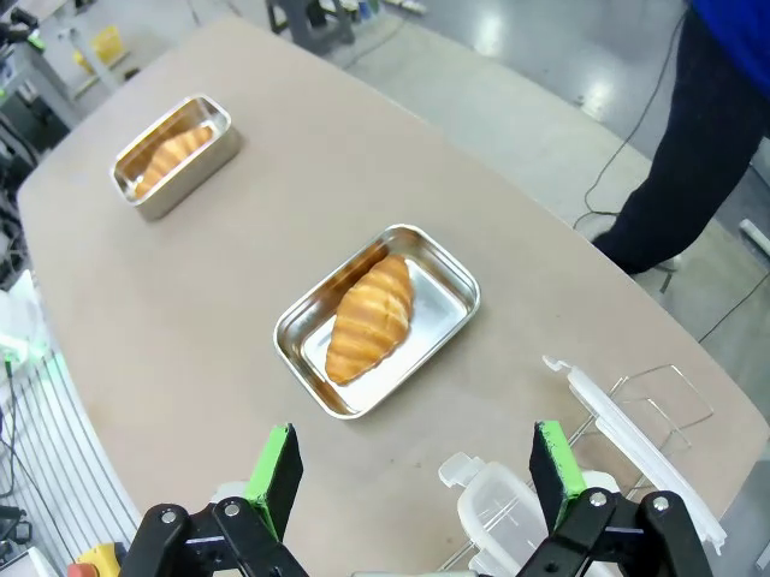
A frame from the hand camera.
Q1. Does the croissant at (375, 309) have a width larger than 200 mm? True or false?
A1. False

Q2. From end to end, how long is the croissant at (375, 309)? In millimeters, please.
A2. 118 mm

Q3. What is the distance between the camera and the croissant at (375, 309)? In millimeters, please.
A3. 418 mm

